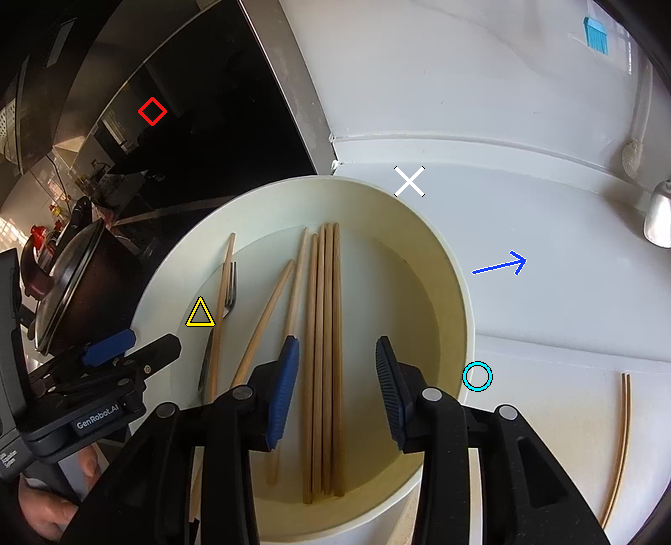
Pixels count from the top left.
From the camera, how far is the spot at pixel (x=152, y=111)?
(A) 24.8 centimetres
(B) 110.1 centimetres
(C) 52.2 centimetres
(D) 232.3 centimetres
A
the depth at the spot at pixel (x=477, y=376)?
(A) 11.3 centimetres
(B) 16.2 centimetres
B
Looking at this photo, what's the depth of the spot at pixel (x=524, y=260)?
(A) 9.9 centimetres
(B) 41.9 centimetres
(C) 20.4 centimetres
C
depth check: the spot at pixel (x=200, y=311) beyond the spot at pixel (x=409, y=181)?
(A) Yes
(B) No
B
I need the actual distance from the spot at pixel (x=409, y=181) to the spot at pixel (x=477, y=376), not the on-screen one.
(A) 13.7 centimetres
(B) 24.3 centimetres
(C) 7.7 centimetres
B
